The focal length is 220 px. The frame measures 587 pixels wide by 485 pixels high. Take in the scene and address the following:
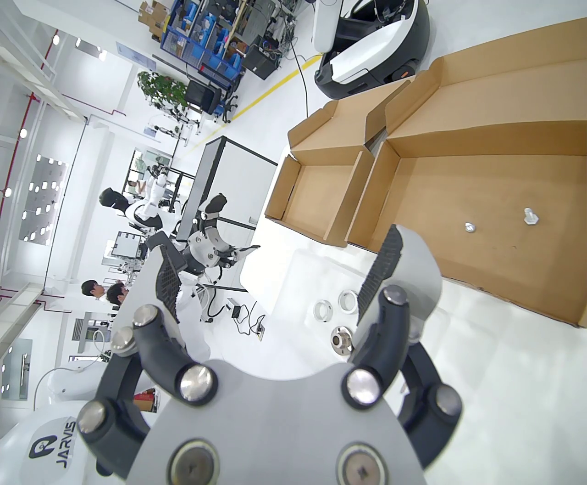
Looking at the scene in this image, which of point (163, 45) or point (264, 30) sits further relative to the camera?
point (163, 45)

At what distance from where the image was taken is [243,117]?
3663mm

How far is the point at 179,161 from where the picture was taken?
546.5cm

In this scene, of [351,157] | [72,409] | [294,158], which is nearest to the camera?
[72,409]

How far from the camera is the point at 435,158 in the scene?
1.273ft

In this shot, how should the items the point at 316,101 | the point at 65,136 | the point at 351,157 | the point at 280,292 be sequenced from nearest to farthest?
the point at 351,157 < the point at 280,292 < the point at 316,101 < the point at 65,136

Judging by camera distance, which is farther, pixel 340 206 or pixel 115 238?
pixel 115 238

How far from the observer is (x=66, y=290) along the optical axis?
5.104m

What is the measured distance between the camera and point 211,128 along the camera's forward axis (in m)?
4.565

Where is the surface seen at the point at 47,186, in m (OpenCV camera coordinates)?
(-5.251, -1.136, 4.685)

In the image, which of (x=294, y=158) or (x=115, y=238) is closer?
(x=294, y=158)

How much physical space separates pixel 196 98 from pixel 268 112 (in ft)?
5.718

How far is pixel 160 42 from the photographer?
3862mm

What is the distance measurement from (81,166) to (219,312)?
5.093m

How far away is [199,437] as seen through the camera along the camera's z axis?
49mm

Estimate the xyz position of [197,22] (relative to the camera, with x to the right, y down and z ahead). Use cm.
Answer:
(-154.4, -396.8, 382.3)

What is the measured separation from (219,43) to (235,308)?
4664 millimetres

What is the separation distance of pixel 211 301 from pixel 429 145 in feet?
10.400

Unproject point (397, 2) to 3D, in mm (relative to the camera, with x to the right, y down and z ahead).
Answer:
(680, -1359, 1141)

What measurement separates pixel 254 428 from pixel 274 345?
6.267 feet

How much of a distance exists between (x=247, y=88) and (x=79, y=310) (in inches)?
249.40

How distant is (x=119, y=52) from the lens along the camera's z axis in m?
3.861

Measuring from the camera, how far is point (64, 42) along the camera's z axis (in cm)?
395.8
